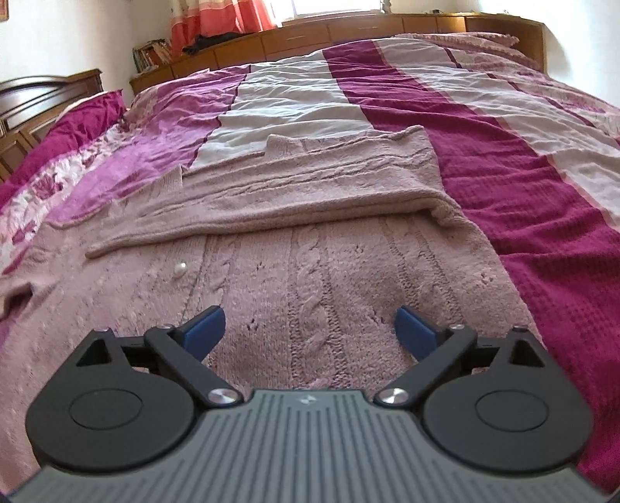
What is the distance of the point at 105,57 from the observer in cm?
154.7

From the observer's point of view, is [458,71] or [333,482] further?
[458,71]

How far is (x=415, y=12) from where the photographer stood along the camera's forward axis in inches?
80.74

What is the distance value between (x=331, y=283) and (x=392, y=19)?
2.60 meters

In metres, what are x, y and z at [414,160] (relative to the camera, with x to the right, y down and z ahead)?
(0.108, -0.084, 0.278)

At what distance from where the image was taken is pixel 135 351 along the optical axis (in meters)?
0.07

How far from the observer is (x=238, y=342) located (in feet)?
0.52

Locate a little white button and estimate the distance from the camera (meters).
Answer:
(180,268), 0.220 meters

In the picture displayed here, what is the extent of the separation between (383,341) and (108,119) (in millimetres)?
1434

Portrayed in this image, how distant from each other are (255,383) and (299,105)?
59.2 cm

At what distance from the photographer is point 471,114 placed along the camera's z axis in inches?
14.91

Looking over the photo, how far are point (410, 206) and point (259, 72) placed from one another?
2.990 ft

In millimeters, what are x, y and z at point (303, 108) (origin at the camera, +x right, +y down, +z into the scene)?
(-13, -276, 557)

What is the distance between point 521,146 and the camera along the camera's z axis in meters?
0.27

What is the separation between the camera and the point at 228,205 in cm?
28.0

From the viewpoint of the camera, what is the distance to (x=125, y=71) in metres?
1.86

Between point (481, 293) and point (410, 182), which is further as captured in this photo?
point (410, 182)
